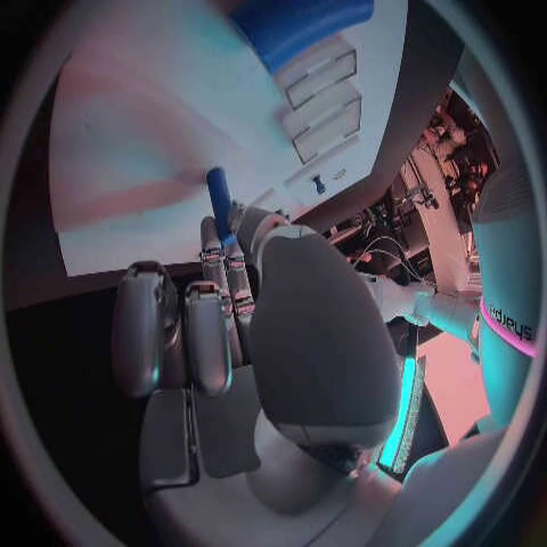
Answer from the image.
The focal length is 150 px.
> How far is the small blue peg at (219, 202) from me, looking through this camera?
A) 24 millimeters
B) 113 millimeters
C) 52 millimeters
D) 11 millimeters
B
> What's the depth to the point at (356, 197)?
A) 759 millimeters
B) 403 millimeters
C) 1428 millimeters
B
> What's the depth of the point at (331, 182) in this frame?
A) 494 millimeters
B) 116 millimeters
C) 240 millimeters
C
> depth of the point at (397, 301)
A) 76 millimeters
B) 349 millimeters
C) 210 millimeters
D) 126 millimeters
B
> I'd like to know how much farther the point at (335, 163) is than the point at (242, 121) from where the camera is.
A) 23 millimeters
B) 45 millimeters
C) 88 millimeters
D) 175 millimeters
C
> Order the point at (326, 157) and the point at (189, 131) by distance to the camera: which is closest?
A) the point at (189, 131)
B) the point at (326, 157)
A
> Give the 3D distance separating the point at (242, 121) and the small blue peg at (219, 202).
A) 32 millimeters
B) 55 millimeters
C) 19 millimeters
B
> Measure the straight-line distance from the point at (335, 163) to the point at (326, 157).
25 millimeters
